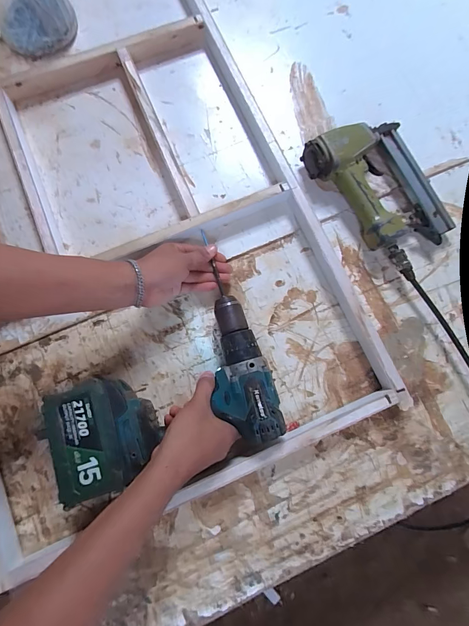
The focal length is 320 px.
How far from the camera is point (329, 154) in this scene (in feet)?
1.593

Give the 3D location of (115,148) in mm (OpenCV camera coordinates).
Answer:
(-205, -283, 542)

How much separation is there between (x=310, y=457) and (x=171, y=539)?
0.724ft

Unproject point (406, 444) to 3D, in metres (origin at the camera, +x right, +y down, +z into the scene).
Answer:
(0.248, 0.190, 0.476)

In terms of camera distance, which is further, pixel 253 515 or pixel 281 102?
pixel 281 102

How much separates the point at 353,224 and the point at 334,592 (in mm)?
1397

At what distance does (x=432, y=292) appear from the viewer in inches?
20.32

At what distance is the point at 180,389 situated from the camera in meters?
0.478

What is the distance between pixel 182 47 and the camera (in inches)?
22.79

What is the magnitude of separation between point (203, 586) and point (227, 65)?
2.590ft

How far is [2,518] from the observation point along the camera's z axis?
431 millimetres

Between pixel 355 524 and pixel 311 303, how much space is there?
1.023 ft

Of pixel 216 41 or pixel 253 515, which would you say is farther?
pixel 216 41

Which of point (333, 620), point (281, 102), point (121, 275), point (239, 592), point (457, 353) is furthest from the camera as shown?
point (333, 620)

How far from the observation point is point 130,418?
0.398 metres

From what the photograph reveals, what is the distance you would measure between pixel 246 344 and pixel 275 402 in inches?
3.29

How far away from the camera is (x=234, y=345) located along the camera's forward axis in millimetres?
433

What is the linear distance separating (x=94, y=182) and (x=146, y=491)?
47.2 cm

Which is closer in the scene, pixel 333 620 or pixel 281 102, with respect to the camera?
pixel 281 102

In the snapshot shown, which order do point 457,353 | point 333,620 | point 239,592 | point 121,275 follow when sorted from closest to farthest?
1. point 121,275
2. point 239,592
3. point 457,353
4. point 333,620

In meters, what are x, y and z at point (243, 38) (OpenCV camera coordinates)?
(0.018, -0.538, 0.615)

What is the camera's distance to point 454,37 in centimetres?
61.2

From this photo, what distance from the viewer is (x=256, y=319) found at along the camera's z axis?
1.639 feet
